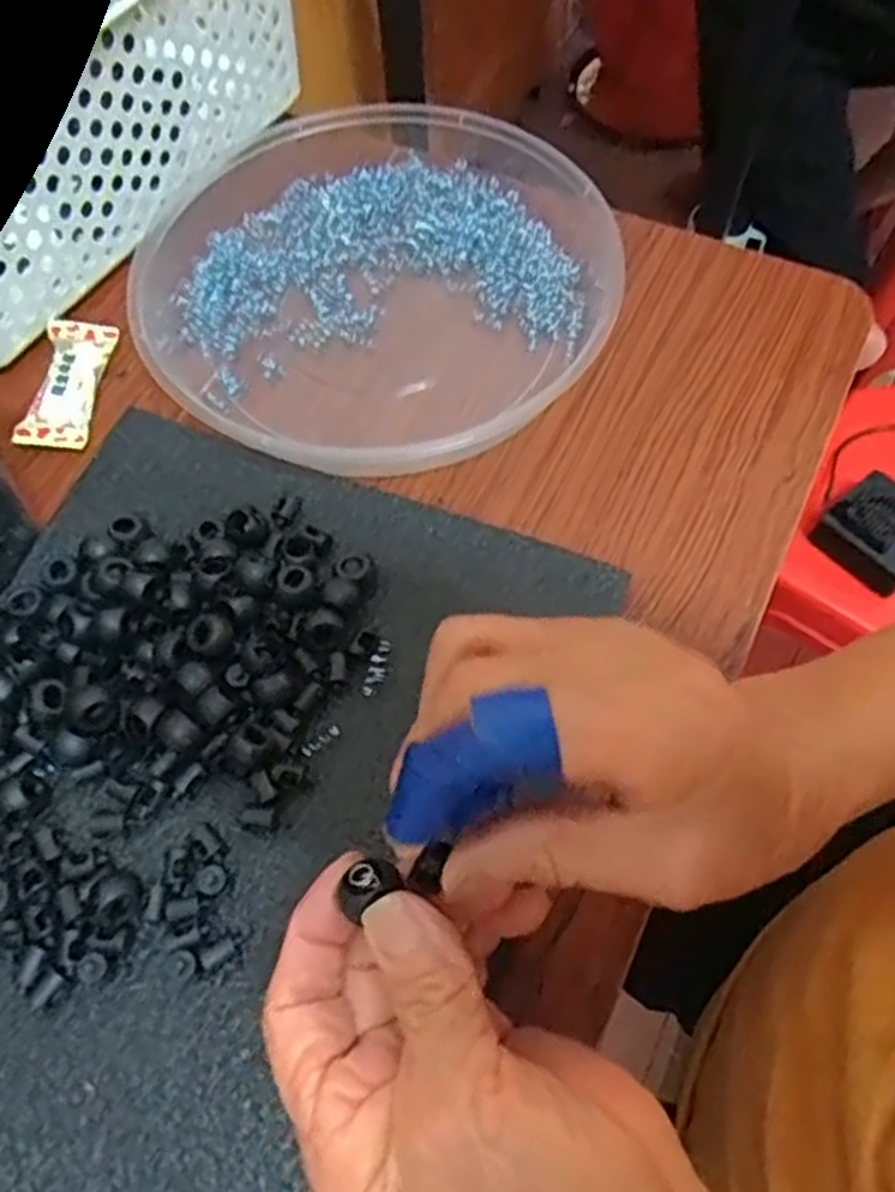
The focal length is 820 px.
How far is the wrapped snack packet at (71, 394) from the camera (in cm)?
40.7
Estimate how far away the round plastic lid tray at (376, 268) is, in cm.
41.5
